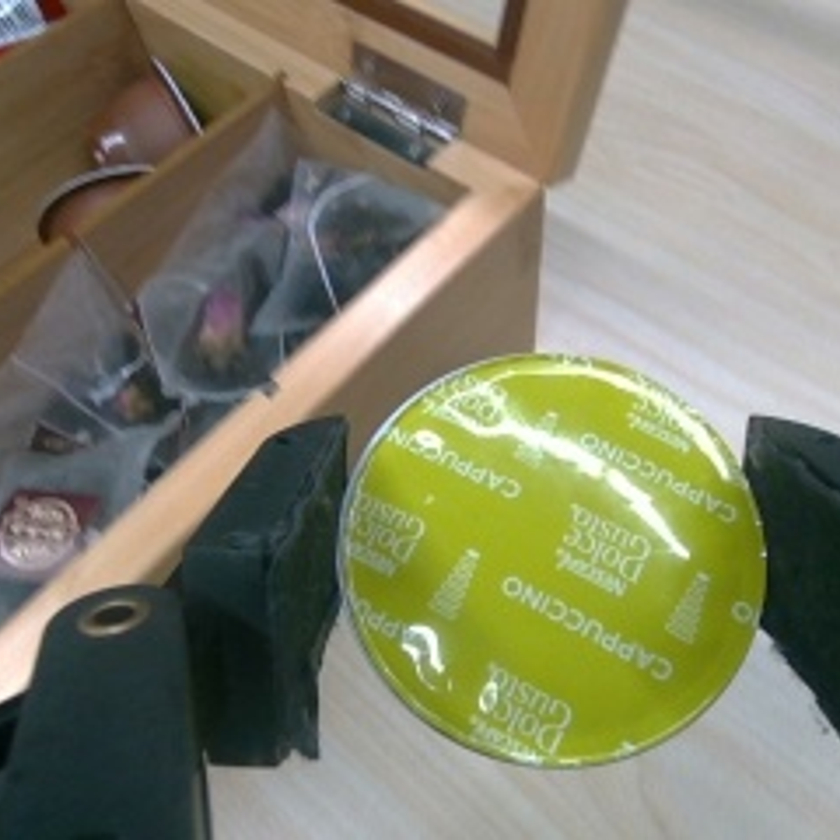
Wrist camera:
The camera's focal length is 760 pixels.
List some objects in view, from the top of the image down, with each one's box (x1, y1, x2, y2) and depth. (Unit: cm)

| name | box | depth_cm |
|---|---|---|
| brown coffee capsule | [91, 63, 203, 164] | 22.2 |
| mesh tea bag | [136, 112, 294, 402] | 17.8 |
| mesh tea bag | [252, 161, 441, 346] | 18.6 |
| brown coffee capsule | [38, 164, 154, 245] | 20.8 |

